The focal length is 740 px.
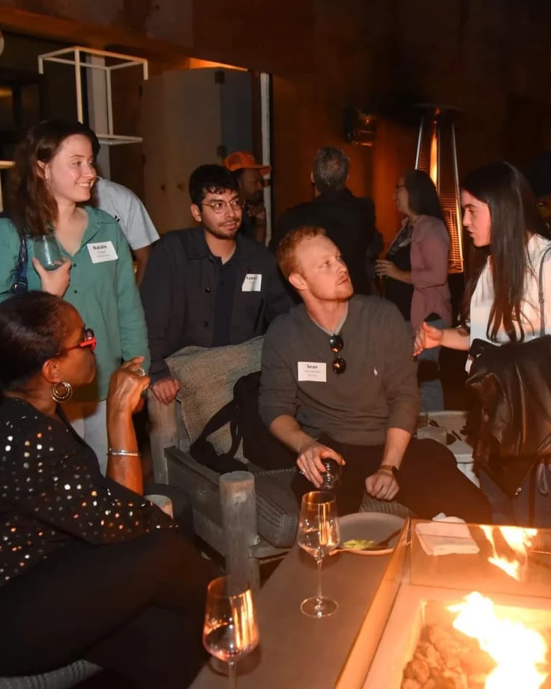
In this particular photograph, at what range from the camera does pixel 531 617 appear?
1.51 meters

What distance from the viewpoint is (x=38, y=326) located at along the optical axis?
1.84m

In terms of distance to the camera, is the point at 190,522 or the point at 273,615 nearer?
the point at 273,615

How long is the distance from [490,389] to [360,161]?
4.83m

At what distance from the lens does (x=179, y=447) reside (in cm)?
307

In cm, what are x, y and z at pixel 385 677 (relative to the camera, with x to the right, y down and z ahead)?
(20, 59, 131)

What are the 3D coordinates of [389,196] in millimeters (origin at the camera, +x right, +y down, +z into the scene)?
(1116, -1446, 7226)

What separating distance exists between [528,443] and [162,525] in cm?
111

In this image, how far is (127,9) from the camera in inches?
171

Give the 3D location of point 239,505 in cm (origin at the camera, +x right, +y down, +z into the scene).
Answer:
(-11, 51, 233)

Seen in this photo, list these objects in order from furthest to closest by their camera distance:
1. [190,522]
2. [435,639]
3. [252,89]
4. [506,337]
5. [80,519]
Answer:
[252,89], [190,522], [506,337], [80,519], [435,639]

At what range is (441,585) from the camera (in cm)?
163

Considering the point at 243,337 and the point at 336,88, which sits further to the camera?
the point at 336,88

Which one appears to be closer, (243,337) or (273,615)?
(273,615)

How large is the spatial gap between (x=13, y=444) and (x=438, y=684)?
1.04 m

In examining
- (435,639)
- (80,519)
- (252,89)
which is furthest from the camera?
(252,89)

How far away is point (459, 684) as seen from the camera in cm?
133

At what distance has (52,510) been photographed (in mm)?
1714

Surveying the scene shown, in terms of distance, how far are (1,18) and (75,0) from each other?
415mm

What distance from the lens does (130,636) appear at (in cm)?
185

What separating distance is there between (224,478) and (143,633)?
580 millimetres

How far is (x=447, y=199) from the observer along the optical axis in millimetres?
7749

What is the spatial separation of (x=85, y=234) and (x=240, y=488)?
1.09m
